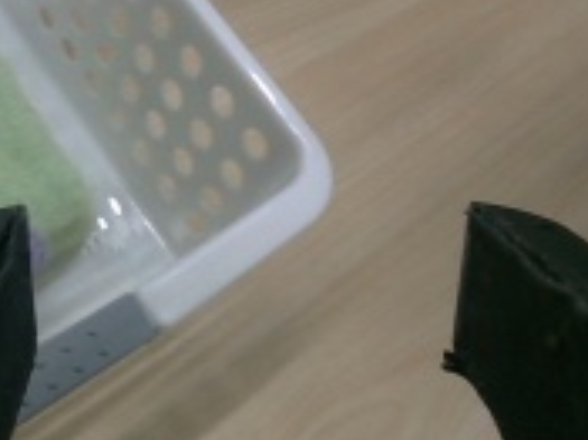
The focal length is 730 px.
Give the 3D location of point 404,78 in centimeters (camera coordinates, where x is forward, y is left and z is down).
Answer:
(34.4, -5.0, -6.5)

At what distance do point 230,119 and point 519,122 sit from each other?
20.8 centimetres

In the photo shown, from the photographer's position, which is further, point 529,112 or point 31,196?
point 529,112

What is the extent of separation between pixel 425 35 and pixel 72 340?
0.909 feet

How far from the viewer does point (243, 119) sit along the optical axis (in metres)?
0.195

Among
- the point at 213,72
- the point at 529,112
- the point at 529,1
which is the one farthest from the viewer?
the point at 529,1

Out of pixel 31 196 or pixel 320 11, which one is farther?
pixel 320 11

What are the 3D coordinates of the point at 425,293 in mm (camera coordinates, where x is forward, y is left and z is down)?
(290, -49, 28)

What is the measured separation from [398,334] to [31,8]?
177 mm

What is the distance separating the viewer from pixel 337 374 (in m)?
0.256

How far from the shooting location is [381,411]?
0.257 metres

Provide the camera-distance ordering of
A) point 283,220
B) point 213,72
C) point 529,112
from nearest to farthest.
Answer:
point 283,220 → point 213,72 → point 529,112

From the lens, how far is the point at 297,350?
25.3 centimetres

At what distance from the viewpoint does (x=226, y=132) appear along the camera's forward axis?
0.202 metres

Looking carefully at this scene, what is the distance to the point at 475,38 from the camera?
0.382m

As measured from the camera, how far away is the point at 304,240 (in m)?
0.276

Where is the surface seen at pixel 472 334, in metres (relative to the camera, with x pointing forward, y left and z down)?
(0.100, -0.023, 0.015)

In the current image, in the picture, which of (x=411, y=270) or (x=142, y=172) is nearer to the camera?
(x=142, y=172)

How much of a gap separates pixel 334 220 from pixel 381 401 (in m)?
0.070

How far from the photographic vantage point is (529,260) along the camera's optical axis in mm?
89

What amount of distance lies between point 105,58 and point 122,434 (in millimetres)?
118

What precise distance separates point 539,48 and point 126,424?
299 mm

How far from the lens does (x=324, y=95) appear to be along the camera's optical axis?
31.6 cm
